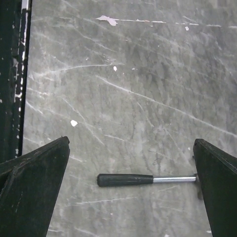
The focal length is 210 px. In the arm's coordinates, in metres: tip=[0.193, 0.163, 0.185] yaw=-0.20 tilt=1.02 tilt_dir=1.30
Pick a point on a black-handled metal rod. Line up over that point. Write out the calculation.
Black-handled metal rod: pixel (132, 179)
Where the gripper would land: (121, 146)
Gap right in the image ≈ 0.016 m
Gap up in the image ≈ -0.048 m
Image right, in the arm's axes = (cos(yaw), sin(yaw)) = (cos(-0.20), sin(-0.20)) = (0.980, -0.199)
Image up, in the arm's axes = (-sin(yaw), cos(yaw)) = (0.199, 0.980)
Move = gap right × image right + gap up × image up = 0.016 × (0.980, -0.199) + (-0.048) × (0.199, 0.980) = (0.006, -0.050) m
Goal = tip + move = (0.193, 0.163) + (0.006, -0.050) = (0.199, 0.113) m
Distance to move = √(0.006² + (-0.050)²) = 0.050 m
Lined up already (within 0.02 m)? 0.050 ≥ 0.02, so no
